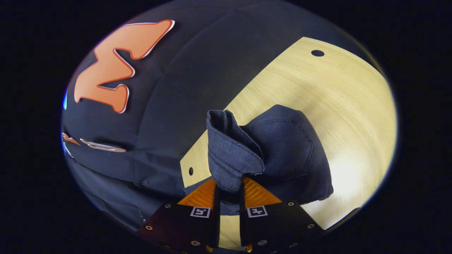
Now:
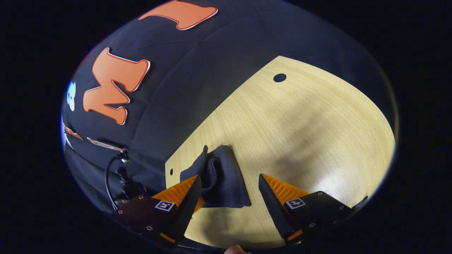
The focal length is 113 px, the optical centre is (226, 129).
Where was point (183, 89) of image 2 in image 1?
[214, 55]
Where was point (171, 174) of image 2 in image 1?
[190, 174]
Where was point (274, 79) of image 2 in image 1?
[313, 54]
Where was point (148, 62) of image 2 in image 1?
[172, 21]
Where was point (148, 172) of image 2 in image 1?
[160, 174]
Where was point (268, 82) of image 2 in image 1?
[308, 56]
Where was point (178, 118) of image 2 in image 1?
[202, 98]
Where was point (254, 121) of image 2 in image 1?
[312, 92]
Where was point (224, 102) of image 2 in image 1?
[259, 77]
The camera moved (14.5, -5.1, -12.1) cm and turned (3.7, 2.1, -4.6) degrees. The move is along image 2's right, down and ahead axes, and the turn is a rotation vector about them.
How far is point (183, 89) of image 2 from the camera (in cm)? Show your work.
In image 1: (214, 55)
Lens distortion: too large to triangulate
Depth ~ 39.7 cm
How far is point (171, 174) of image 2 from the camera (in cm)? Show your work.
In image 1: (190, 174)
Lens distortion: too large to triangulate
Depth ~ 68.7 cm
